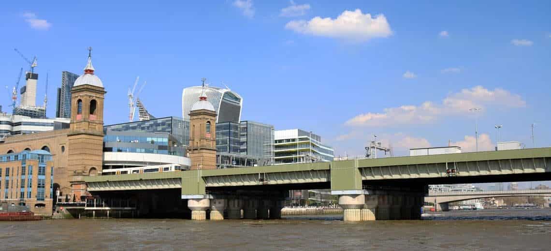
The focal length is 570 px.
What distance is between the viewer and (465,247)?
4703cm

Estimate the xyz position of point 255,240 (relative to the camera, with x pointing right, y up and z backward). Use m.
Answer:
(-2.01, -11.76, -58.41)

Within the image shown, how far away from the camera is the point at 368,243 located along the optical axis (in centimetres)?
5219

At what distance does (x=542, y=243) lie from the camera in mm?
48969

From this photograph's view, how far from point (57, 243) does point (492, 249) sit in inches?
1584

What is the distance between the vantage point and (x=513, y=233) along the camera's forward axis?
206 ft

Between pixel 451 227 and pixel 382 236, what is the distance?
2212cm

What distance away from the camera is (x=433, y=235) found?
60656mm

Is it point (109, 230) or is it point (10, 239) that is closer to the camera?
point (10, 239)

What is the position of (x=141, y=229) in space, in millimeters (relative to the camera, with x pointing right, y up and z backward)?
(-18514, -14396, -78812)

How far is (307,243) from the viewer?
54312 mm

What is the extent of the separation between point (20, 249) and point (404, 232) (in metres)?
40.5

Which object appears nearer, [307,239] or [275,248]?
[275,248]

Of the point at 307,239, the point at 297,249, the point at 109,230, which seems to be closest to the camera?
the point at 297,249

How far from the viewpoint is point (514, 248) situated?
45.9m

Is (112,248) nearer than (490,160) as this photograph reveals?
Yes

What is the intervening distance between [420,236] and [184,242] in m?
24.3

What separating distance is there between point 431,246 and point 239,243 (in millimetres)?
17962

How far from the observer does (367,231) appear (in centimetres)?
6688

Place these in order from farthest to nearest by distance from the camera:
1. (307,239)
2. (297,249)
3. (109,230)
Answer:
(109,230) → (307,239) → (297,249)

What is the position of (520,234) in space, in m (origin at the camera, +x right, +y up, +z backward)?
(26.37, -11.69, -61.16)

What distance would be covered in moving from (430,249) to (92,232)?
44424 mm

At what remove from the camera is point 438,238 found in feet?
189
